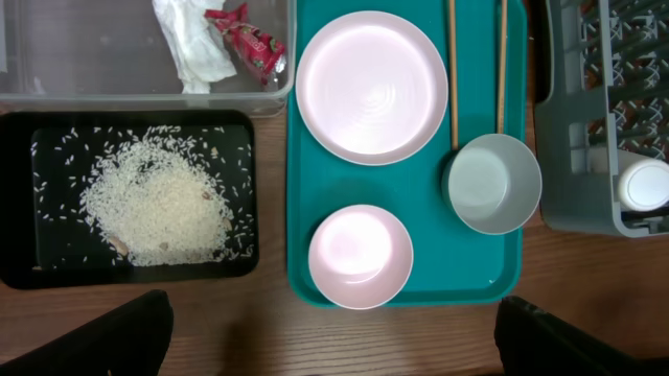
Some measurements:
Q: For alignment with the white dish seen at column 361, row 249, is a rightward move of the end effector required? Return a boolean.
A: true
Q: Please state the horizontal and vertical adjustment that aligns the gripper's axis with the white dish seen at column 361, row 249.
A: right 1.2 inches, then down 7.0 inches
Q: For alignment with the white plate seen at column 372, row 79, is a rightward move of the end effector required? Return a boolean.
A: true
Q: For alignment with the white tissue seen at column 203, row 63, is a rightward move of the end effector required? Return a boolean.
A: false
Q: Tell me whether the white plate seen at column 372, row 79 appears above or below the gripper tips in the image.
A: above
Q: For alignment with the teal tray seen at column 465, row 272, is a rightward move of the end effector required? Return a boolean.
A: true
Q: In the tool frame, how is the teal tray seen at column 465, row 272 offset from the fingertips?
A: right 6.8 inches, then down 8.8 inches, then forward 11.2 inches
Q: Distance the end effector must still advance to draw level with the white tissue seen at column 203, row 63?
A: 13.0 inches
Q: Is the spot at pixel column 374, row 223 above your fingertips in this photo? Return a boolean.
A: true
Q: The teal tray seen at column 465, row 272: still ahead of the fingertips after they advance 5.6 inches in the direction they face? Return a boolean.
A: true
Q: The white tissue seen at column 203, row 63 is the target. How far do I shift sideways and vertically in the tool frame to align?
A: left 5.8 inches, then up 1.3 inches
